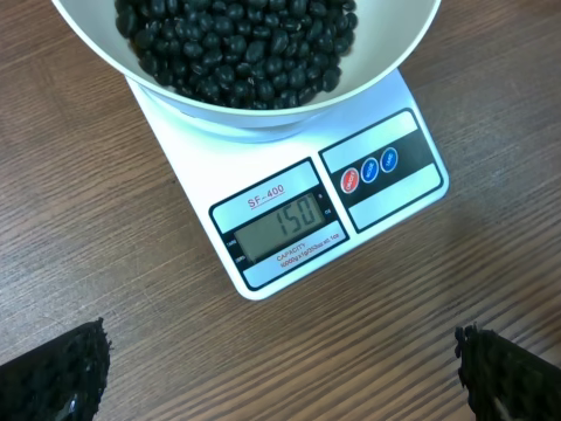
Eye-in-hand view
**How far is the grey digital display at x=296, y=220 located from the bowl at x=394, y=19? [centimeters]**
Around 12 centimeters.

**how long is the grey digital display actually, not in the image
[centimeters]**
It's 5 centimeters long.

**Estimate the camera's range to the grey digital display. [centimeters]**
Around 23 centimeters.

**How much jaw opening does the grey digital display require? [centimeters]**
My estimate is 2 centimeters.

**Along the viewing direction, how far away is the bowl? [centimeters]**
Approximately 19 centimeters.

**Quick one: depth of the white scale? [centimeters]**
About 22 centimeters from the camera.

